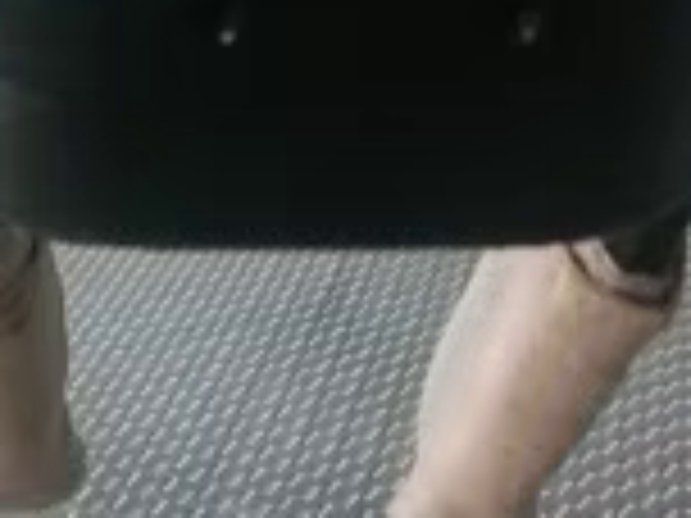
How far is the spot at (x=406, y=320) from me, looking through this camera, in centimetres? That's 84.5 centimetres.
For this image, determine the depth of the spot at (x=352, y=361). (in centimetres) Its depth is about 80.3 centimetres.
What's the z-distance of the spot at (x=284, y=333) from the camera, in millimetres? Roughly 828 millimetres.
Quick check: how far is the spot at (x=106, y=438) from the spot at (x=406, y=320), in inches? It comes to 8.4 inches.
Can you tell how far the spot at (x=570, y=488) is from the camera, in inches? 27.6 inches, roughly.
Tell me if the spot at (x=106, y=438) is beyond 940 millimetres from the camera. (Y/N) N.
